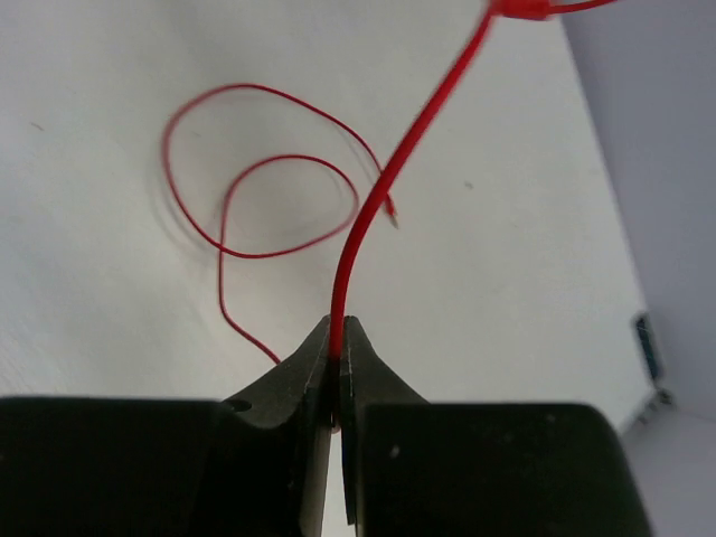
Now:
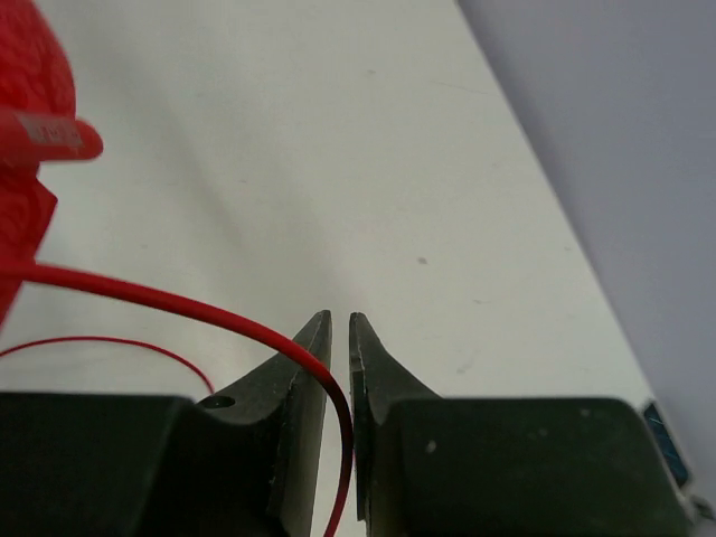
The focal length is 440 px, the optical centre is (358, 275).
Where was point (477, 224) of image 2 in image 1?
[518, 146]
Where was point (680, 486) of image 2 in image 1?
[653, 380]
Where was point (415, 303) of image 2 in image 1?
[460, 228]
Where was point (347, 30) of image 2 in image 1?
out of view
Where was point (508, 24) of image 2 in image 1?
out of view
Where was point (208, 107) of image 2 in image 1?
out of view
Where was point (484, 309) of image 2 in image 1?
[519, 232]
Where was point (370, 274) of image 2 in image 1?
[422, 199]
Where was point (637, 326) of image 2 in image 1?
[642, 246]
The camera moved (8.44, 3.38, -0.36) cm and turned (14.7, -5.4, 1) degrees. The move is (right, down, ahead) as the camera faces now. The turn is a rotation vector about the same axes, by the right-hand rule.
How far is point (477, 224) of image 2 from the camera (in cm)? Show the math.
Match in image 1: (518, 146)
Lens distortion: small
With the camera's turn undone = (518, 146) rotated by (-14.7, 5.4, -1) degrees = (558, 257)
Parallax in x = 558 - 477 = 81 px
Pixels from centre = 558 - 358 = 200 px
Depth = (focal length × move right - pixels from centre × move ahead) / parallax = (440 × 8.44 - 200 × (-0.36)) / 81 = (3713.6 - (-72)) / 81 = 3785.6 / 81 = 46.7 cm
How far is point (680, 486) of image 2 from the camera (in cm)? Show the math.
Match in image 1: (653, 380)
Lens distortion: small
With the camera's turn undone = (653, 380) rotated by (-14.7, 5.4, -1) degrees = (758, 518)
Parallax in x = 758 - 680 = 78 px
Pixels from centre = 758 - 358 = 400 px
Depth = (focal length × move right - pixels from centre × move ahead) / parallax = (440 × 8.44 - 400 × (-0.36)) / 78 = (3713.6 - (-144)) / 78 = 3857.6 / 78 = 49.5 cm
